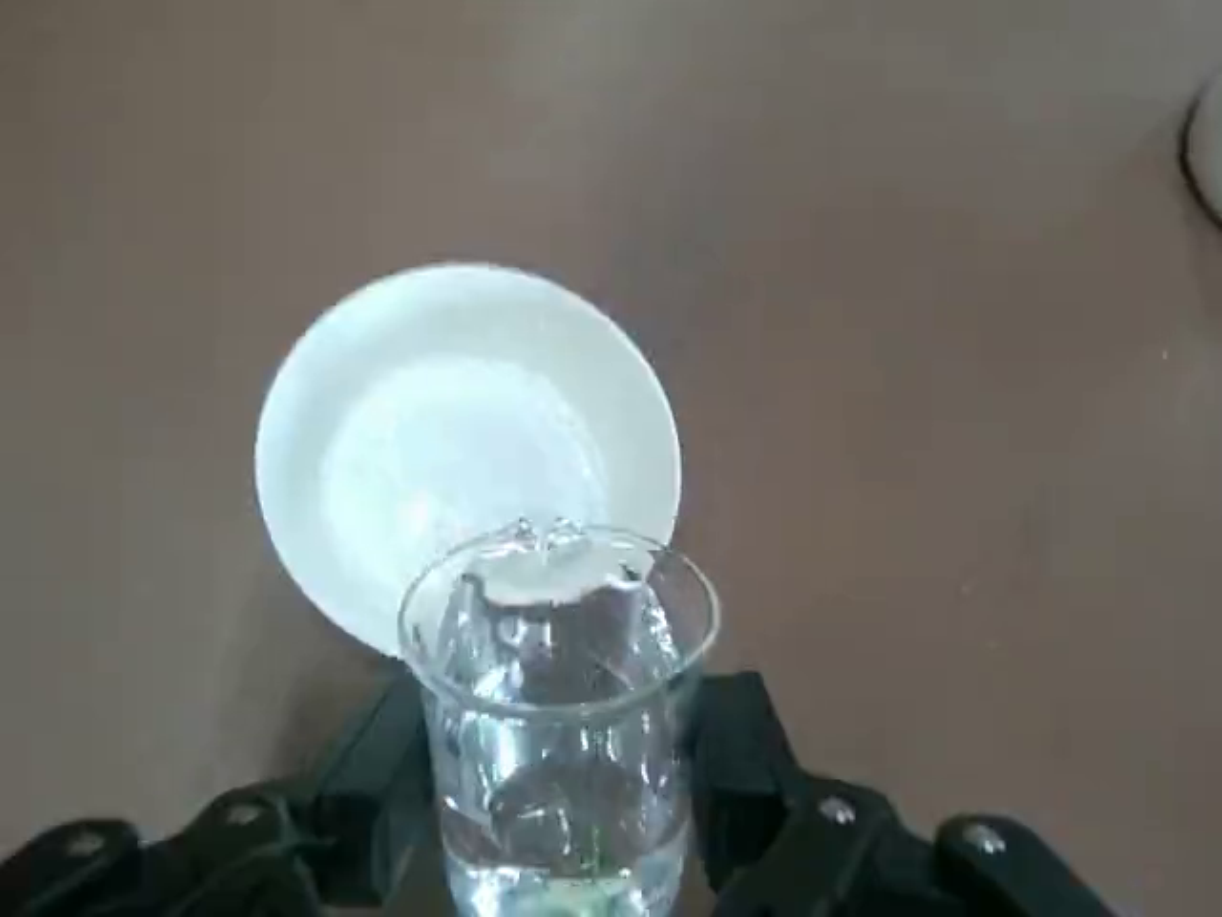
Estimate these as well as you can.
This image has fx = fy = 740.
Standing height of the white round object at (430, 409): 0.045 meters
